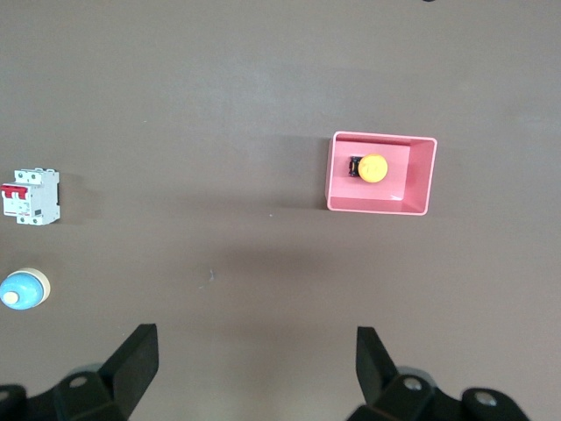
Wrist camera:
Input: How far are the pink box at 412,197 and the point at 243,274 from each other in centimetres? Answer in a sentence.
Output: That's roughly 30 centimeters.
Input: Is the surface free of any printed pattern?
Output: Yes, it's plain.
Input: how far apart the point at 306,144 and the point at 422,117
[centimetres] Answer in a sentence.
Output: That's roughly 19 centimeters.
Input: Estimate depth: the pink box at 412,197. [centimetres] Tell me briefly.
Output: Approximately 52 centimeters.
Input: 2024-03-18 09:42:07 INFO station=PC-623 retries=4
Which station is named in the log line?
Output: The station is PC-623.
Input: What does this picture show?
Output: A plain grey-brown surface seen from above, with a pink tray holding a small yellow and black item, a white device with a red switch, a blue and white rounded object, and black gripper parts at the bottom edge.
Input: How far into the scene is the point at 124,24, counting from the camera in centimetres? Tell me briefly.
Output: Close to 48 centimeters.
